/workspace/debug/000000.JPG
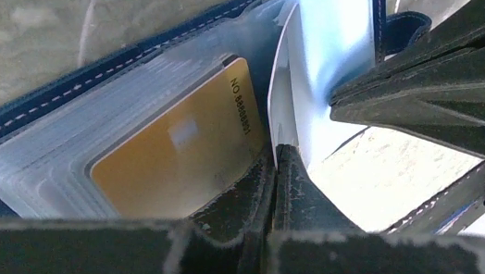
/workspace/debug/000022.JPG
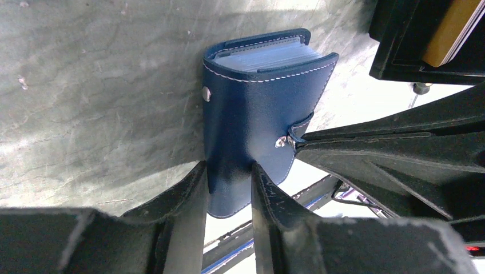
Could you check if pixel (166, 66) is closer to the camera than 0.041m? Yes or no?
No.

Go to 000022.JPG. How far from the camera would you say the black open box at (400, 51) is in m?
Around 0.153m.

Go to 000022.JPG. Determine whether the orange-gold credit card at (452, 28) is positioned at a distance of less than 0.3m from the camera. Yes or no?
Yes.

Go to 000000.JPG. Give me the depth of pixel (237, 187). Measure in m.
Around 0.102m.

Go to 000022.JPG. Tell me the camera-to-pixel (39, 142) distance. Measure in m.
Around 0.090m.

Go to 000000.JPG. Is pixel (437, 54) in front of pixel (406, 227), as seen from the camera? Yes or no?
Yes.

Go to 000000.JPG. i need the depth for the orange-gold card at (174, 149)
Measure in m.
Around 0.128m.

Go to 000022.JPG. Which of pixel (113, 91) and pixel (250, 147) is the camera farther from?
Pixel (250, 147).

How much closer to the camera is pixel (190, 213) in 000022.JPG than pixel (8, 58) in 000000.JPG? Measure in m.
0.021m.

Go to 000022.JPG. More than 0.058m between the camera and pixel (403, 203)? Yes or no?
Yes.

